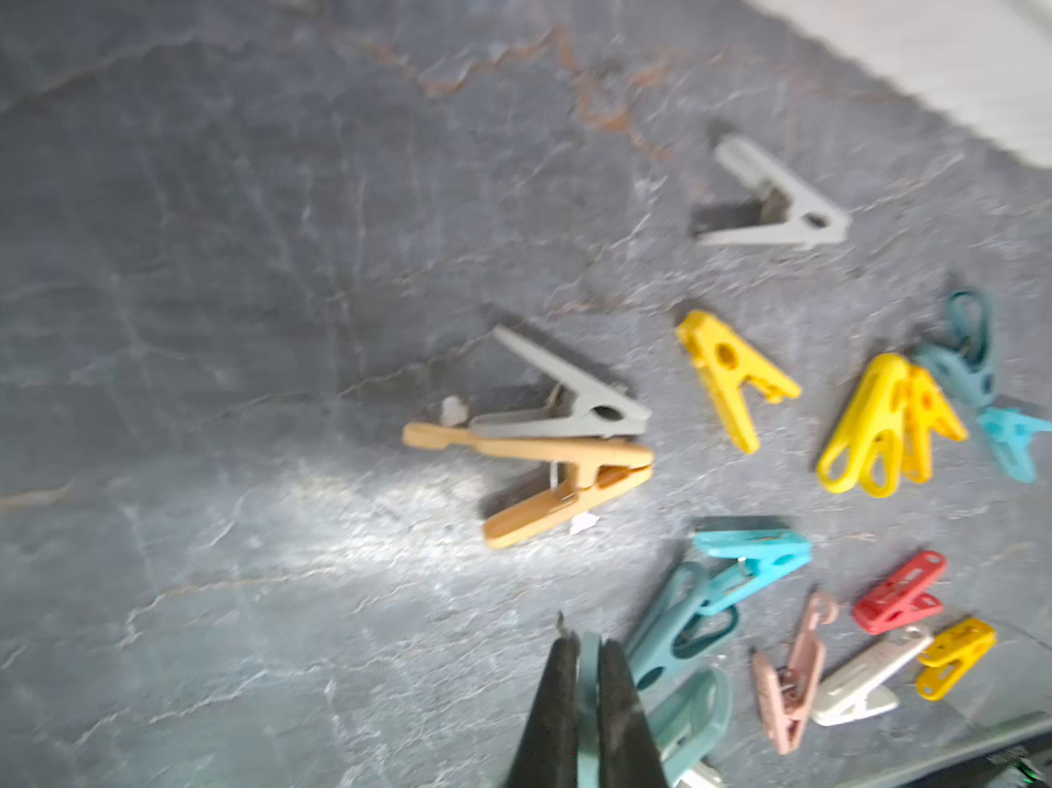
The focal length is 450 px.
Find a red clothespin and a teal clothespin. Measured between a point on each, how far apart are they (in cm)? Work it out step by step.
Red clothespin: at (896, 604), depth ≈ 22.6 cm
Teal clothespin: at (1009, 427), depth ≈ 22.5 cm
Difference in the image plane ≈ 10.0 cm
Depth difference = 22.6 − 22.5 = 0.1 cm
Total distance = √(difference in the image plane² + depth difference²) = √(10.0² + 0.1²) = 10.0 cm
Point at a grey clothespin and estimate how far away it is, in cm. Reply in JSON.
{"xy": [594, 410], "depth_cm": 14.3}
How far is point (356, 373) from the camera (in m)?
0.12
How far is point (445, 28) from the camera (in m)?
0.11
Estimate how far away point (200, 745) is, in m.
0.13
